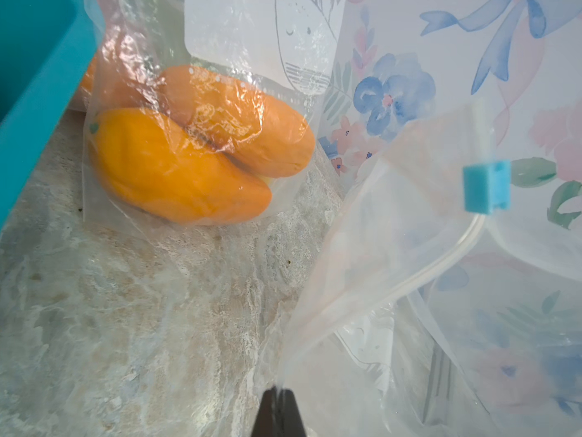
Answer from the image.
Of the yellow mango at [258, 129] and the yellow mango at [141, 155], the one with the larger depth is the yellow mango at [258, 129].
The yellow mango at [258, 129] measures 52 millimetres across.
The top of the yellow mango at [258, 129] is 119 millimetres above the countertop.
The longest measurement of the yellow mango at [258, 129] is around 147 millimetres.
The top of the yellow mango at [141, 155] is 85 millimetres above the countertop.
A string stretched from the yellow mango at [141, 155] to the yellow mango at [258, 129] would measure 90 millimetres.
